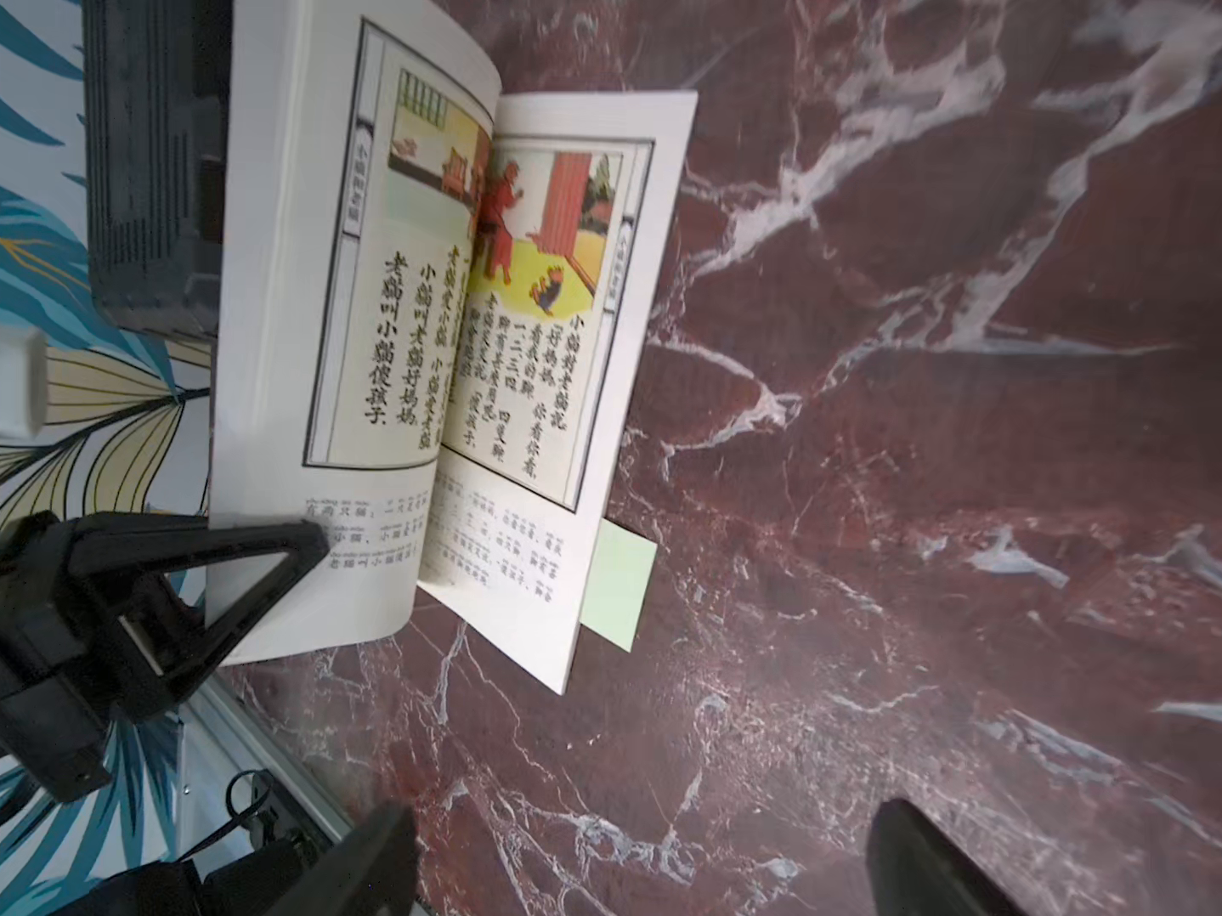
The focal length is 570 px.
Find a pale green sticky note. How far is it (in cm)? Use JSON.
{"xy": [622, 561], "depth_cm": 26.6}
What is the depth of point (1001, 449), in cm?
17.8
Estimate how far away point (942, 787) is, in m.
0.193
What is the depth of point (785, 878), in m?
0.228
